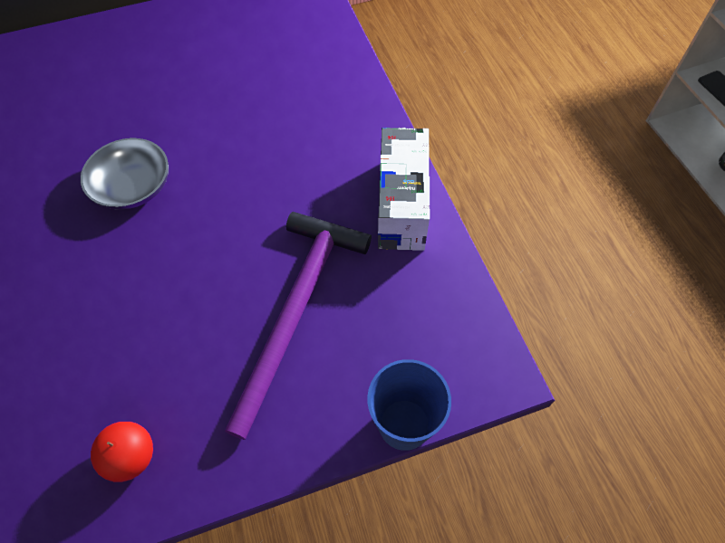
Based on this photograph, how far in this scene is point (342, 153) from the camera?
86.1 centimetres

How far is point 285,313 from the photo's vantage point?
2.328 feet

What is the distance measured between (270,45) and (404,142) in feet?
1.152

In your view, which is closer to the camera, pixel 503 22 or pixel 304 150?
pixel 304 150

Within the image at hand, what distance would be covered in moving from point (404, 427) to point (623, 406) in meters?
0.875

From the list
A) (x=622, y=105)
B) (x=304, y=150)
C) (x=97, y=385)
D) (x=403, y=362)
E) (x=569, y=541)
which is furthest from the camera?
(x=622, y=105)

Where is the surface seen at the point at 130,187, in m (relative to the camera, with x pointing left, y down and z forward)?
(0.326, -0.117, 0.830)

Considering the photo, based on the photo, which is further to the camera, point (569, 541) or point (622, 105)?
point (622, 105)

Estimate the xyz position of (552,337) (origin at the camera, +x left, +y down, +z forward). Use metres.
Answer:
(-0.455, 0.158, 1.420)

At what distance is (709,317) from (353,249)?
43.23 inches

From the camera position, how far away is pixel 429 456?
1.289 m

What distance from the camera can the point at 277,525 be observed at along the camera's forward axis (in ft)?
4.020

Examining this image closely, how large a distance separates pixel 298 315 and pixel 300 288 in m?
0.034

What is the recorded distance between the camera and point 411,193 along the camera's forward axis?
0.733 m

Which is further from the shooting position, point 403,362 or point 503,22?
point 503,22

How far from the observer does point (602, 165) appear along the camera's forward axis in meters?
1.670

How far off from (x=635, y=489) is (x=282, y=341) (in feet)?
3.119

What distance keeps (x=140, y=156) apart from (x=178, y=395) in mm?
364

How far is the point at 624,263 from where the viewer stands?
1515 millimetres

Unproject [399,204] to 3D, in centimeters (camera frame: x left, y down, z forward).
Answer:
(-4.5, -8.1, 72.5)

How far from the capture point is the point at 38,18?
103.9 centimetres

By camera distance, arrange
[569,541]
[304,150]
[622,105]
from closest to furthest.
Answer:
[304,150] < [569,541] < [622,105]

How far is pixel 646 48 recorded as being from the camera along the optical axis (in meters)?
1.897
